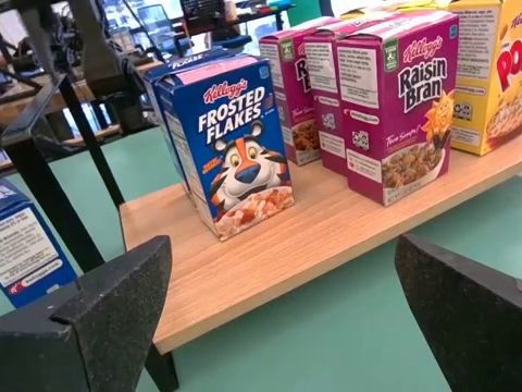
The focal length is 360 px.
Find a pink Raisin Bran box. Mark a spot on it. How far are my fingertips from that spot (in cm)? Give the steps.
Where the fingertips would meet: at (294, 256), depth ≈ 10.9 cm
Pink Raisin Bran box: at (397, 56), depth ≈ 21.5 cm
Forward = object depth − fingertip depth = 21.5 − 10.9 = 10.6 cm
Right of the fingertips ≈ 7.4 cm
Down from the fingertips ≈ -10.4 cm
Total distance = √(forward² + right² + down²) = √(10.6² + 7.4² + (-10.4)²) = 16.6 cm
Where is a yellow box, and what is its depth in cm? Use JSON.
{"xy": [504, 26], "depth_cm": 24.4}
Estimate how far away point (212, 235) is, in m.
0.280
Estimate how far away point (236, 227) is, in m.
0.275
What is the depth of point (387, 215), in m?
0.259
